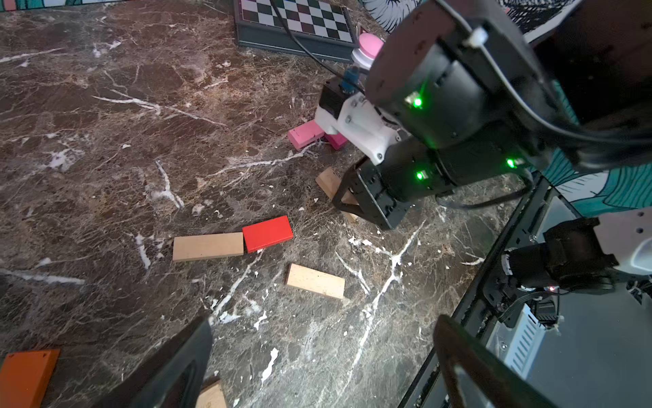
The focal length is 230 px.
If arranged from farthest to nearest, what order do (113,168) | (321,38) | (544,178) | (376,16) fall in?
(376,16)
(544,178)
(321,38)
(113,168)

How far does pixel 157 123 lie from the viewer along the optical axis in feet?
1.05

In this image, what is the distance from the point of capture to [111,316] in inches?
9.05

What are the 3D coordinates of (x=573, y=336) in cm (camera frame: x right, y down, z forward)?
(44.7, 22.8, 40.2)

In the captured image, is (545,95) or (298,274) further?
(298,274)

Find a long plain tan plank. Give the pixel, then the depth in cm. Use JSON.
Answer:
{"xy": [208, 247], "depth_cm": 26.9}

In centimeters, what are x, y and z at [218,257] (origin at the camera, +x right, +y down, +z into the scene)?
(-12.1, 6.6, 27.3)

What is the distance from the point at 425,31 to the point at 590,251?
373 mm

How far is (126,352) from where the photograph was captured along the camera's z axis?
0.732 feet

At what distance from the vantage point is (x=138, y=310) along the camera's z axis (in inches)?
9.37

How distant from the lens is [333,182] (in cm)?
37.4

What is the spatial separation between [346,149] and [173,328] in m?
0.34

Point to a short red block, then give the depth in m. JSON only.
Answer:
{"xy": [267, 234], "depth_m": 0.295}

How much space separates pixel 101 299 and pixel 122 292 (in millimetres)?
17

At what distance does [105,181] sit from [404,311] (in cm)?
42.0

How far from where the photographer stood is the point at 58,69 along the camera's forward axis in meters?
0.31

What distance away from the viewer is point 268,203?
0.33m

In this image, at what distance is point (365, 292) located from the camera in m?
0.32

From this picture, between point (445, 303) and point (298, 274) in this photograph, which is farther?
point (445, 303)
